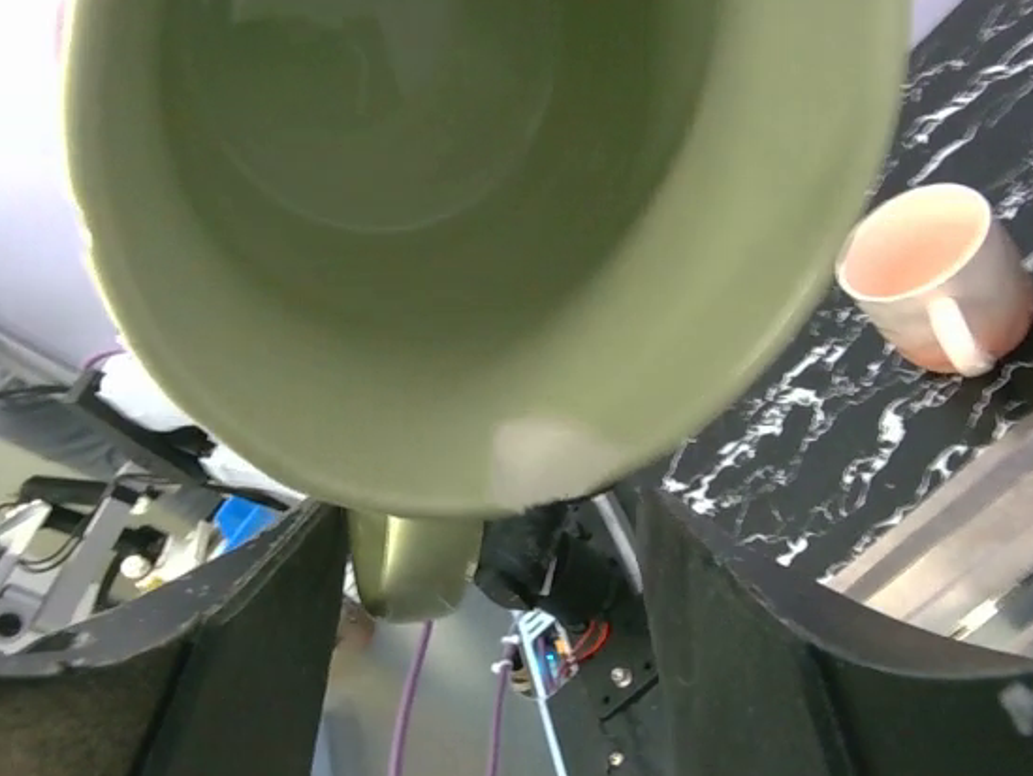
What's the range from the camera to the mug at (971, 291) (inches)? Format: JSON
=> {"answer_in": 16.2}
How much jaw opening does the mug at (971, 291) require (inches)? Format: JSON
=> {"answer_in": 4.6}
